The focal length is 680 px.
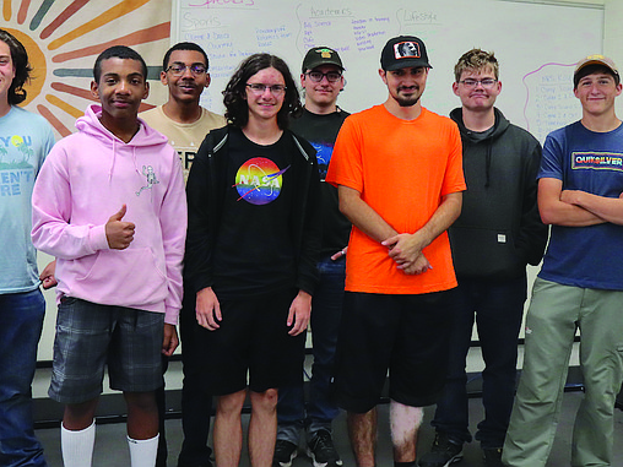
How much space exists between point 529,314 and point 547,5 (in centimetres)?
208

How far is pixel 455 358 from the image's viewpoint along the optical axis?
9.28 feet

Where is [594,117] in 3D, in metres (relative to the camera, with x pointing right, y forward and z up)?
(1.07, 2.63, 0.44)

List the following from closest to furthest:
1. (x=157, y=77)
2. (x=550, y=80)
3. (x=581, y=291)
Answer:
(x=581, y=291) < (x=157, y=77) < (x=550, y=80)

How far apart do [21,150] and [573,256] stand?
205 cm

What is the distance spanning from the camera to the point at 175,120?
8.65 ft

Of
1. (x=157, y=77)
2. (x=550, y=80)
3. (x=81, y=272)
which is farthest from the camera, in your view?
(x=550, y=80)

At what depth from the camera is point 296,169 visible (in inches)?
91.1

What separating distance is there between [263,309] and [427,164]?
0.75m

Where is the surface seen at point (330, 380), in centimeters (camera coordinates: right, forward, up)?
(8, 301, -65)

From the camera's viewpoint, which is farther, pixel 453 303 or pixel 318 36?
pixel 318 36

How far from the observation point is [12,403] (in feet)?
7.71

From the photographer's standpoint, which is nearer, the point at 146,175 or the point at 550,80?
the point at 146,175

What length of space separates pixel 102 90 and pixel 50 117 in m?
1.26

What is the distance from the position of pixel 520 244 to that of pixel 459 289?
31cm

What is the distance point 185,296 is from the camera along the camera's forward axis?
96.0 inches

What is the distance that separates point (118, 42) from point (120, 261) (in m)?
1.61

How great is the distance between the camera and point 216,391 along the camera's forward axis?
89.6 inches

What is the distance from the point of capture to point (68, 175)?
206 cm

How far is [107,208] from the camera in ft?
6.78

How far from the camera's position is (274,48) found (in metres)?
3.52

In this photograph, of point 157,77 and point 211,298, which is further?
point 157,77

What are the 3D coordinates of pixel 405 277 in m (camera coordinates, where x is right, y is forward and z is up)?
(0.32, 2.35, -0.15)
